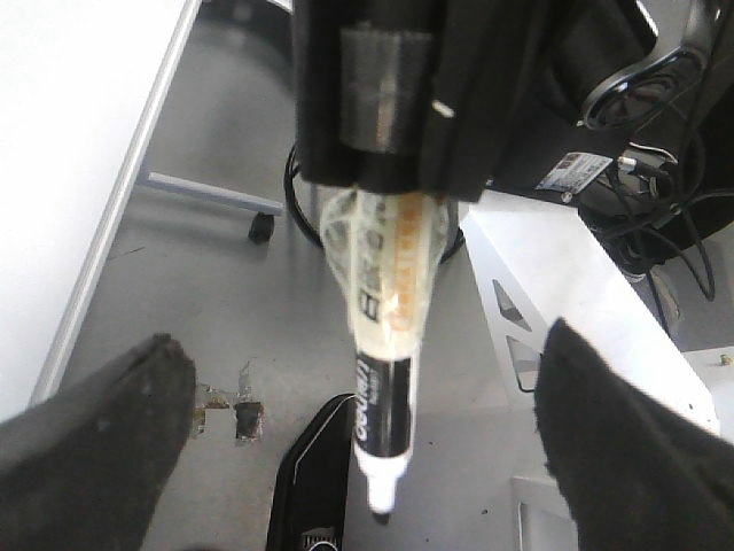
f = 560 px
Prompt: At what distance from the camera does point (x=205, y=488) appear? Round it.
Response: about 0.97 m

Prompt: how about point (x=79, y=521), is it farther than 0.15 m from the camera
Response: no

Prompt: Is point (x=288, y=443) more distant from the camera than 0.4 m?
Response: yes

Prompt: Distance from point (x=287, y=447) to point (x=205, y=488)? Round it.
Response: about 0.15 m

